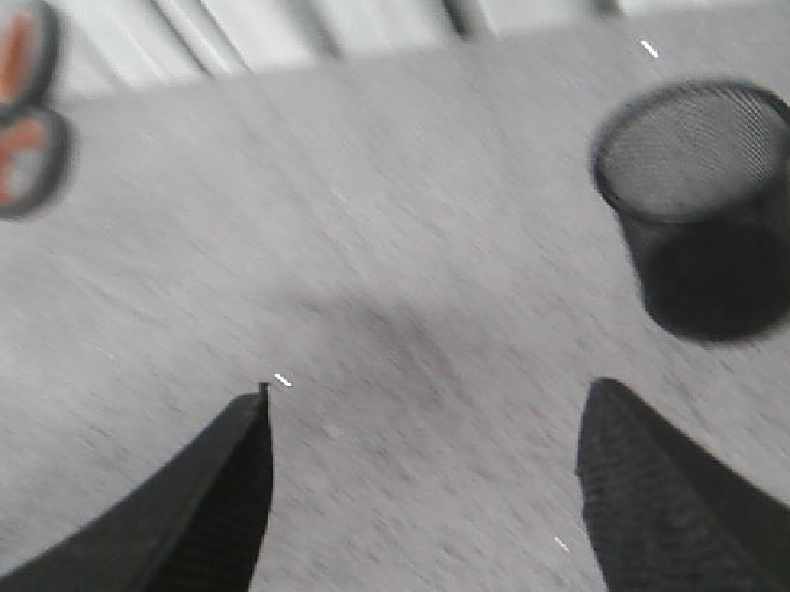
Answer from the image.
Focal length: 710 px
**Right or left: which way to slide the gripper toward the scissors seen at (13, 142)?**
Left.

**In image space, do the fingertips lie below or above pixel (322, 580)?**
Above.

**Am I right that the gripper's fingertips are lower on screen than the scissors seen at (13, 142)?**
Yes.

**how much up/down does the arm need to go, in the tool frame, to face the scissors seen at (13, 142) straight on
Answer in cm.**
Up 1.0 cm.

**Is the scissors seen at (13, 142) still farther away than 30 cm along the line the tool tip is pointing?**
No.

